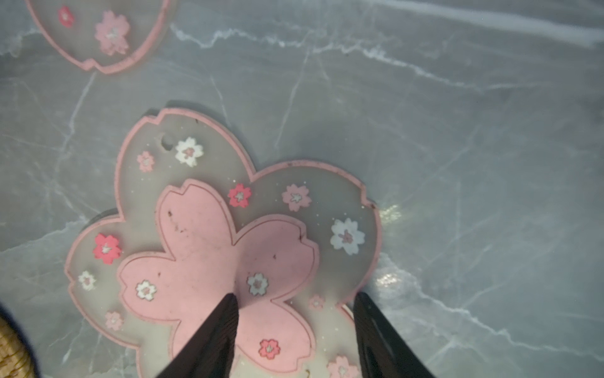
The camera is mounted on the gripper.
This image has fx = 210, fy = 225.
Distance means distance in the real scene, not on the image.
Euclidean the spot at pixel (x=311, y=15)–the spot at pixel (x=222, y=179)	0.071 m.
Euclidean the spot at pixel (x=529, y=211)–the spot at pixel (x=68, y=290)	0.222 m.
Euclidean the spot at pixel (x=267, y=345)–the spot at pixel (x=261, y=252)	0.047 m.
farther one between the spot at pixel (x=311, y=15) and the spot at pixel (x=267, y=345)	The spot at pixel (x=267, y=345).
